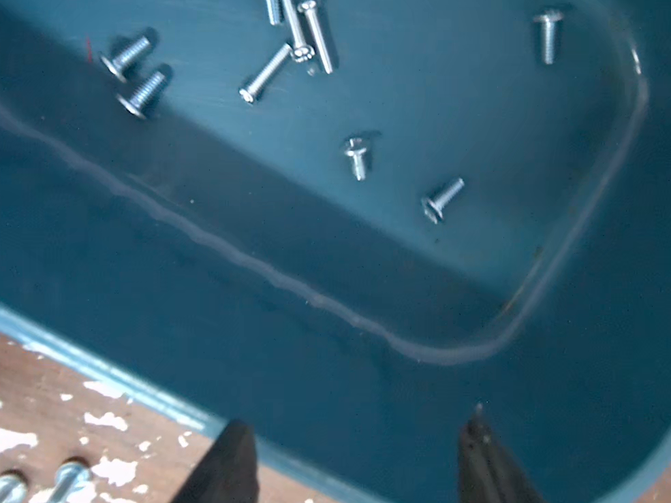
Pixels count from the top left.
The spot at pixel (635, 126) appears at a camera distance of 155 mm.
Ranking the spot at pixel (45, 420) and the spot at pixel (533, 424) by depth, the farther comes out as the spot at pixel (45, 420).
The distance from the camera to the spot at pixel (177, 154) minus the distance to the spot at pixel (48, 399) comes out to -25 mm.
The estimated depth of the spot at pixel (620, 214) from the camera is 154 mm.
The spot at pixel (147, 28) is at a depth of 147 mm.
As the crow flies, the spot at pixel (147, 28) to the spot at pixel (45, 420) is 139 mm.
